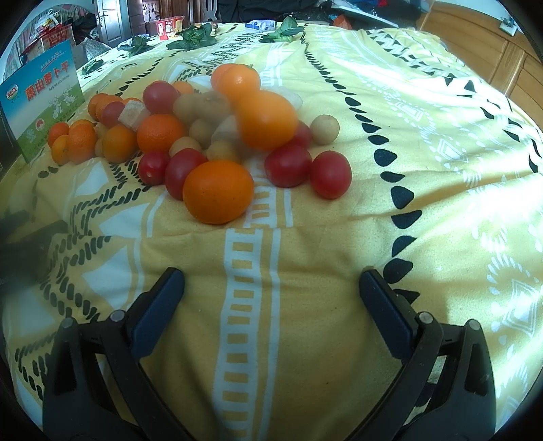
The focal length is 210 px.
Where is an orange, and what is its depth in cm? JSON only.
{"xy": [219, 189], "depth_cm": 10.1}
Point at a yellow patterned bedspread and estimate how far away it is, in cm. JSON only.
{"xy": [270, 348], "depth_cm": 7.6}
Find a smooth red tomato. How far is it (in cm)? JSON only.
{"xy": [331, 175], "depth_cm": 11.1}
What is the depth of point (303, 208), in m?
0.117
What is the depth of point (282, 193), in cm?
12.5
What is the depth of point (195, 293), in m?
0.088
